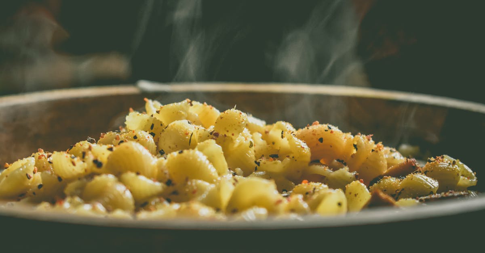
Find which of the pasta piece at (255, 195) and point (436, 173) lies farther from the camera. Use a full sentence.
Of the two, the pasta piece at (255, 195) and point (436, 173), the farther is point (436, 173).
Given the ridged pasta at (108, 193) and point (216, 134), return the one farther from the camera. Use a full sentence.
Of the ridged pasta at (108, 193) and point (216, 134), the more remote from the camera is point (216, 134).
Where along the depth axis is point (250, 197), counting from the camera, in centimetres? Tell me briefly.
Looking through the camera, point (250, 197) is about 37.5 cm away.
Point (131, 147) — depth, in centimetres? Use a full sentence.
Relative to the camera, point (131, 147) sits at a depth of 41.3 cm.
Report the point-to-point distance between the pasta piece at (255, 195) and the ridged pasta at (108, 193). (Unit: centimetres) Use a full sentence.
The pasta piece at (255, 195) and the ridged pasta at (108, 193) are 7.7 cm apart.
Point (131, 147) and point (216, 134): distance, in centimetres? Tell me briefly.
The distance of point (131, 147) from point (216, 134) is about 7.3 cm.
